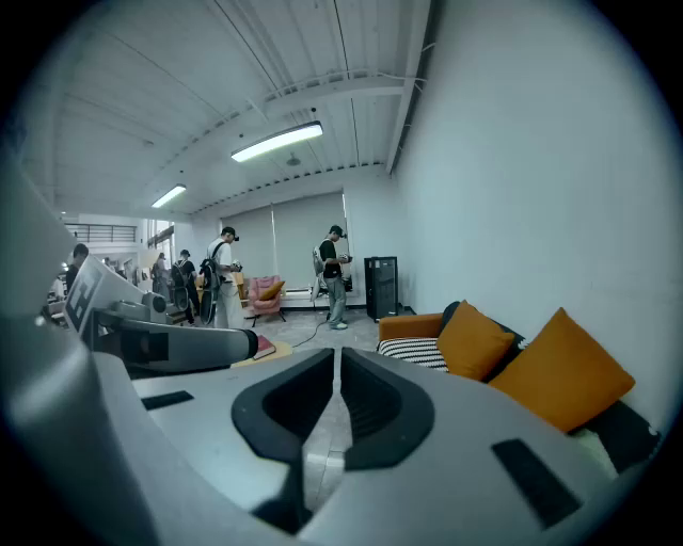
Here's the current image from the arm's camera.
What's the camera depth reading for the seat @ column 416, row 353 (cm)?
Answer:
101 cm
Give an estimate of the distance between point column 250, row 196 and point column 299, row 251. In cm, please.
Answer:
186 cm
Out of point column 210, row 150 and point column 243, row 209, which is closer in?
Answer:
Point column 210, row 150
